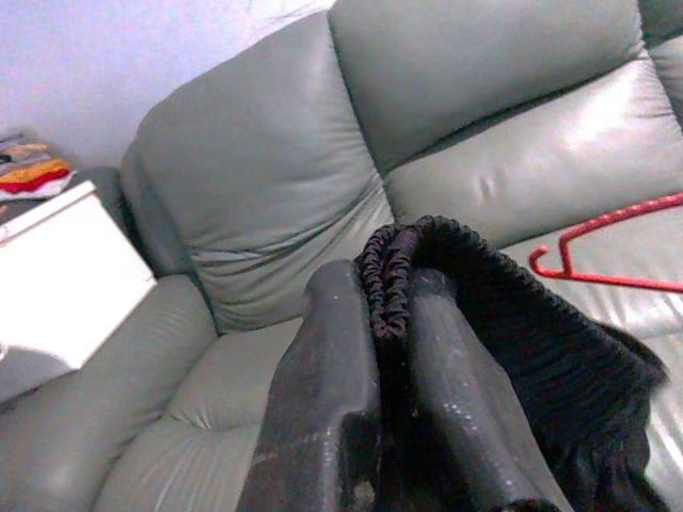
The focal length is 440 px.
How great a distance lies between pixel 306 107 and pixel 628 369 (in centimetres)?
77.5

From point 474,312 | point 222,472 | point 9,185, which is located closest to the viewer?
point 474,312

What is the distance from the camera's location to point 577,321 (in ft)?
0.320

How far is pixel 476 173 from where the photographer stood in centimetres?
76.5

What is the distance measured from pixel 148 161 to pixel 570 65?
820 mm

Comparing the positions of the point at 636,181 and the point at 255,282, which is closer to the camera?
the point at 636,181

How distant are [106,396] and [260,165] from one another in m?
0.483

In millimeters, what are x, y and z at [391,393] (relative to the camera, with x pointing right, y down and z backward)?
(7, 21, -65)

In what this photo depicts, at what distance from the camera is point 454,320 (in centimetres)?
6.5

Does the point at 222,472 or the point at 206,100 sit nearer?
the point at 222,472

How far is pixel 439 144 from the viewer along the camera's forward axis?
2.667 ft

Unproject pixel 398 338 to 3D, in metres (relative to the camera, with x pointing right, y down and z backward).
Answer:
(0.008, 0.012, -0.063)

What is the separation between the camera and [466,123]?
78.9cm

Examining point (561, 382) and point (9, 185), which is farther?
point (9, 185)

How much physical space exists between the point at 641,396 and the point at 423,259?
0.234ft

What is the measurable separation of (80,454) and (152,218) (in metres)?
0.508

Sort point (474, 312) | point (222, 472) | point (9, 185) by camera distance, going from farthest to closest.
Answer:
1. point (9, 185)
2. point (222, 472)
3. point (474, 312)

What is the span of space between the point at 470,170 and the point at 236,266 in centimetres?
48.4

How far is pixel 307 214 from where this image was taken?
830 mm

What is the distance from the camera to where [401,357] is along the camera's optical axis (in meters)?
0.063

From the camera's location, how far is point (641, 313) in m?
0.519

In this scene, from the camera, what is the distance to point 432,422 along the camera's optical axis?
52mm

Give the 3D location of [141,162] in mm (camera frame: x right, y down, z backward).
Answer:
(-448, -206, -954)
